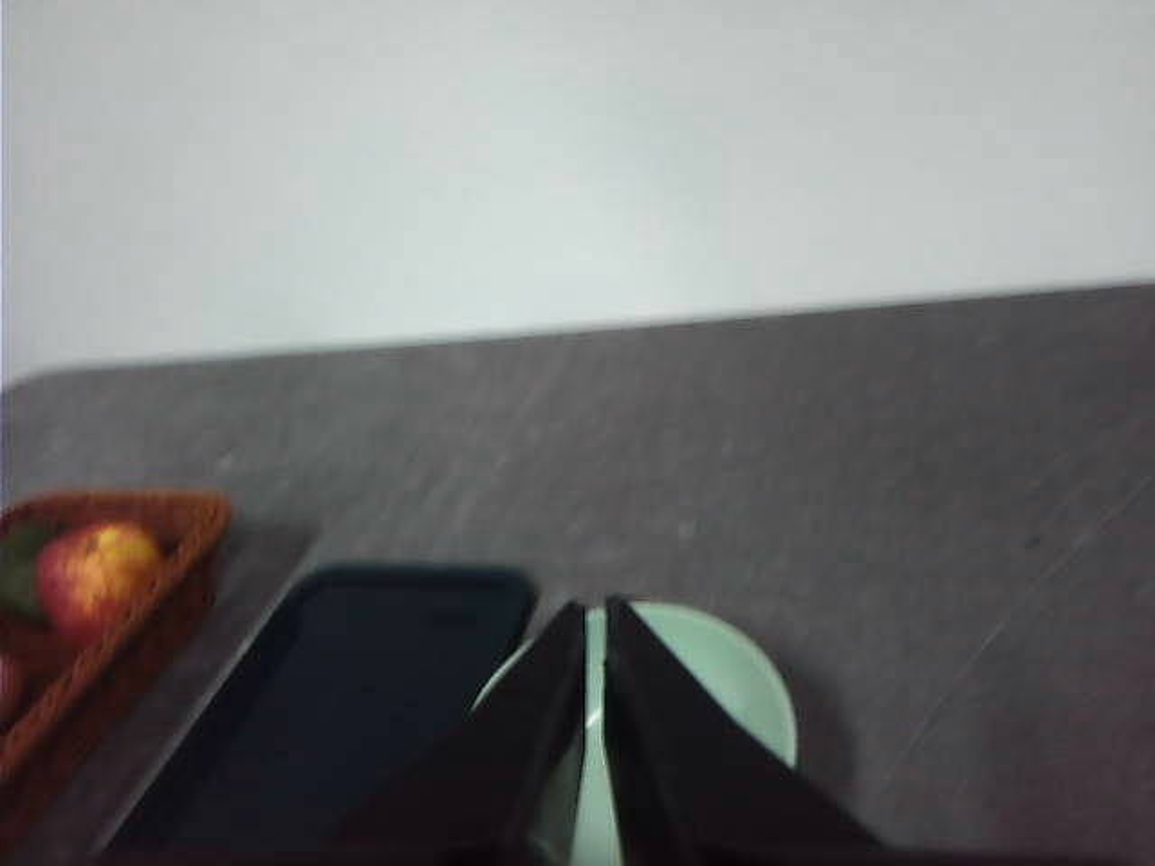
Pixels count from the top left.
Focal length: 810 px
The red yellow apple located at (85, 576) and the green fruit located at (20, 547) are 10.4 centimetres apart.
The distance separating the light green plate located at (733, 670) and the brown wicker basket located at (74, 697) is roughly 32.3 centimetres.
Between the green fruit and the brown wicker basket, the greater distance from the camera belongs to the green fruit.
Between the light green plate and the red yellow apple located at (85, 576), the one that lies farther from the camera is the red yellow apple.
